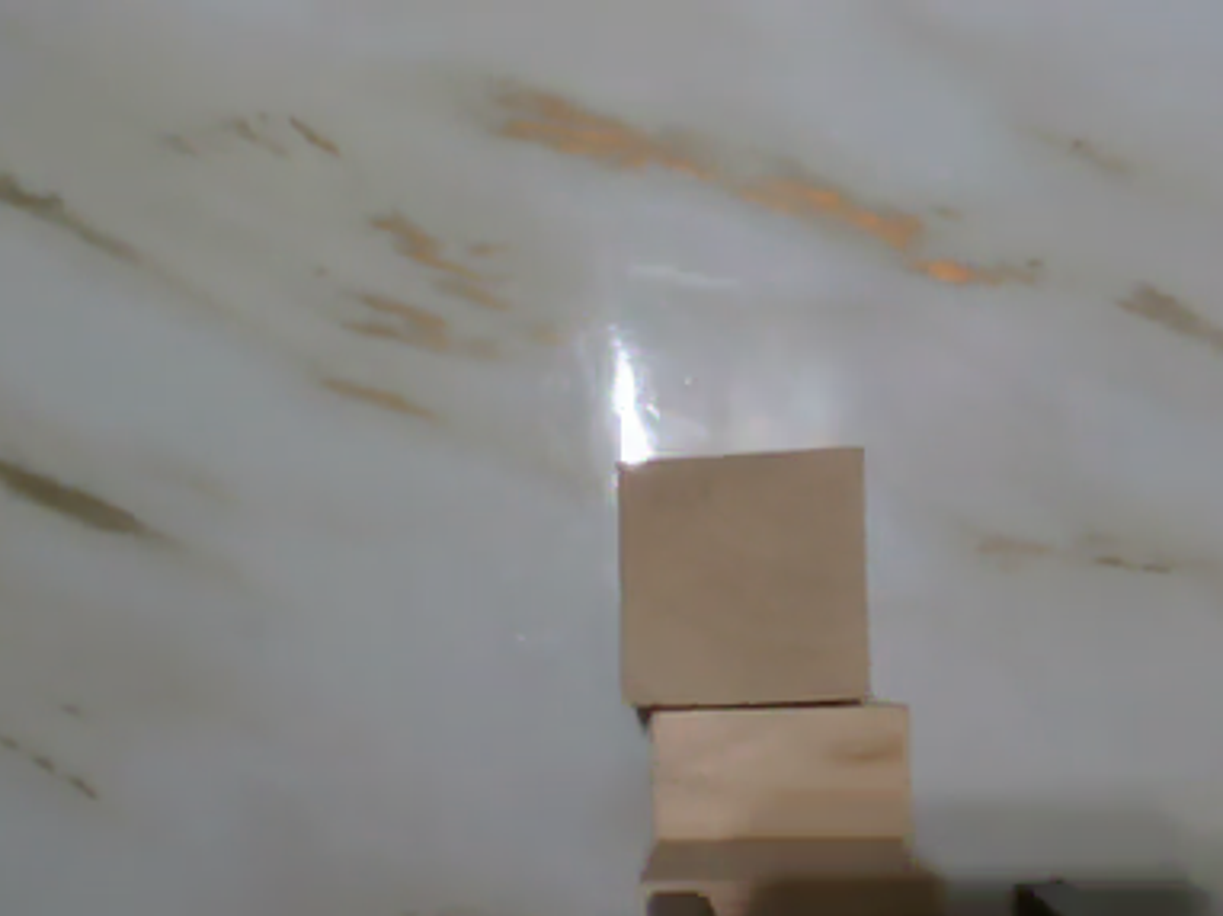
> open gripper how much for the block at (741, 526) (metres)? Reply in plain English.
roughly 0.046 metres
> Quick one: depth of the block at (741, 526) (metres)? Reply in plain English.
I'd say 0.279 metres.
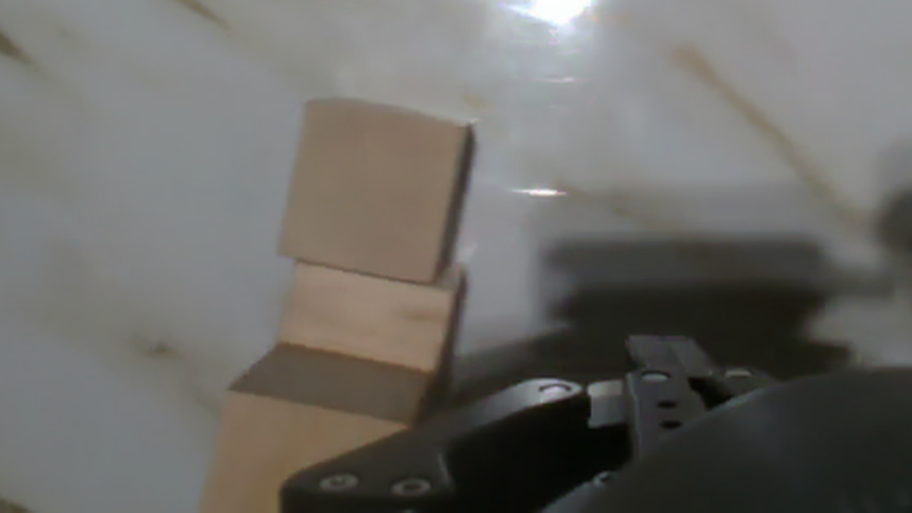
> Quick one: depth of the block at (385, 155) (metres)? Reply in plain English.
I'd say 0.286 metres.
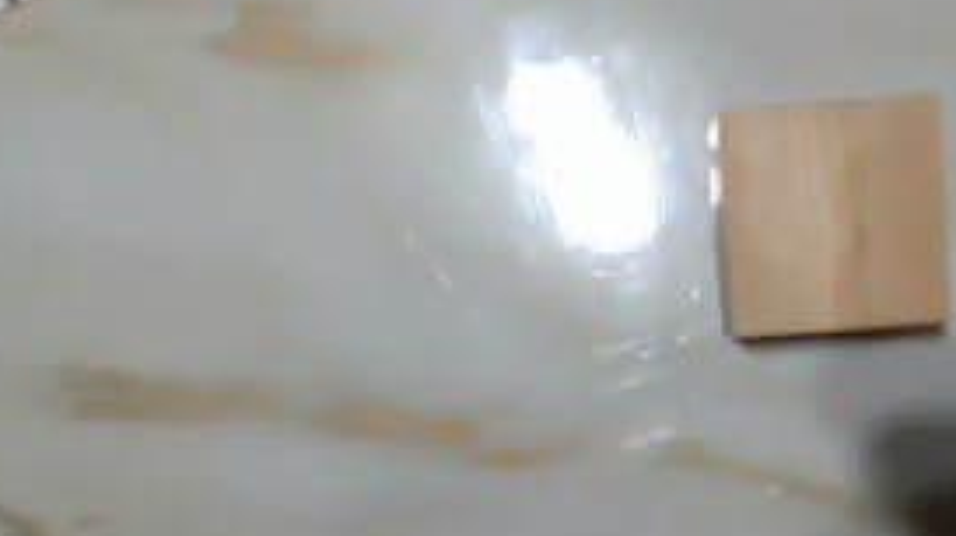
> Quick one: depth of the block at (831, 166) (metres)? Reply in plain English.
I'd say 0.343 metres.
